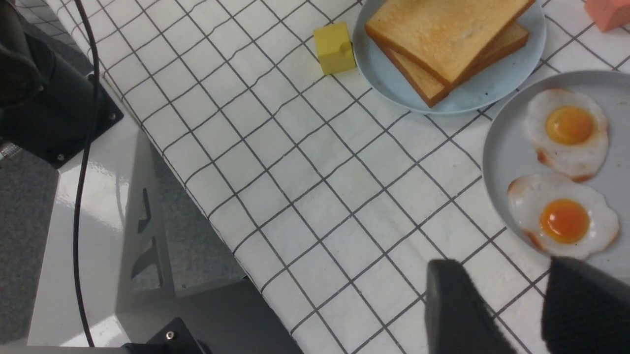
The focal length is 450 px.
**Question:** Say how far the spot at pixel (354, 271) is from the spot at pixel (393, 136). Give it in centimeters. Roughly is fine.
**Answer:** About 14 centimeters

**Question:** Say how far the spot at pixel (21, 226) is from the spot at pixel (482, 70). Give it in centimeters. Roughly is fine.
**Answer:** About 145 centimeters

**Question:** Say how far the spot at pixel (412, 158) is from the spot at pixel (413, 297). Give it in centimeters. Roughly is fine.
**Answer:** About 13 centimeters

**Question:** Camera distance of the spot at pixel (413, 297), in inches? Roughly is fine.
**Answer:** About 15 inches

